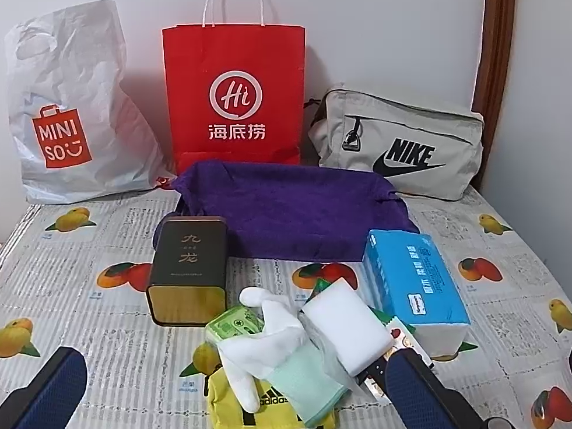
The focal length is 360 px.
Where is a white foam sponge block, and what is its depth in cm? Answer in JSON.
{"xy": [335, 312], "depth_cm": 31.7}
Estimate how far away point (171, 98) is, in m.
0.553
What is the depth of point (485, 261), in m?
0.458
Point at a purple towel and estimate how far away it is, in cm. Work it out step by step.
Position in the image: (293, 213)
Opposite edges: (179, 205), (409, 220)
Apparent size = sqrt((409 - 179)**2 + (220 - 205)**2) = 230 px
Physical size ~ 34.2 cm
Distance = focal length * physical size / apparent size = 360 * 34.2 / 230 = 53.5 cm
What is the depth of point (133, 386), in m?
0.314
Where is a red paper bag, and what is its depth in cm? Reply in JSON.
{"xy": [235, 81], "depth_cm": 53.2}
